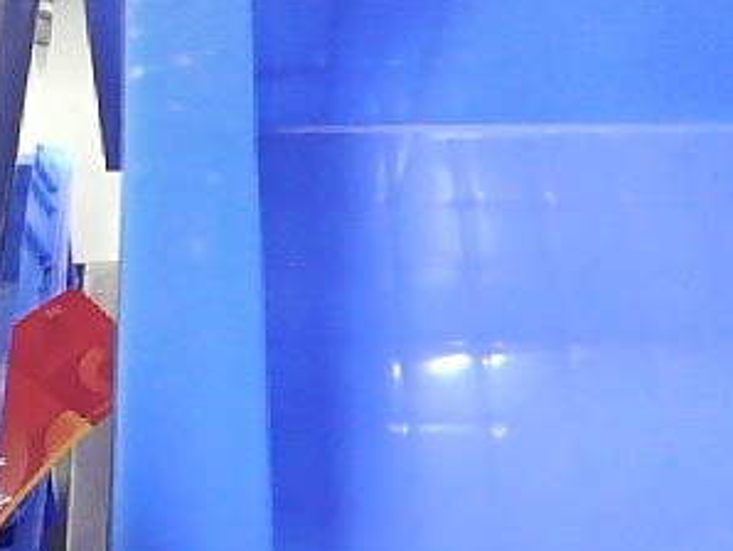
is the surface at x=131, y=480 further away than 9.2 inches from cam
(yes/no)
no
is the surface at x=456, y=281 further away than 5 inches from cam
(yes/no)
yes
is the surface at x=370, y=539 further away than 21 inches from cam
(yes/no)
no
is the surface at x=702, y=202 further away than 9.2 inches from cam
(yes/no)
yes
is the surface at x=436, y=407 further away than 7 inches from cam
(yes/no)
yes
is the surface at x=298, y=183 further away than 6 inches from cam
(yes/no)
yes
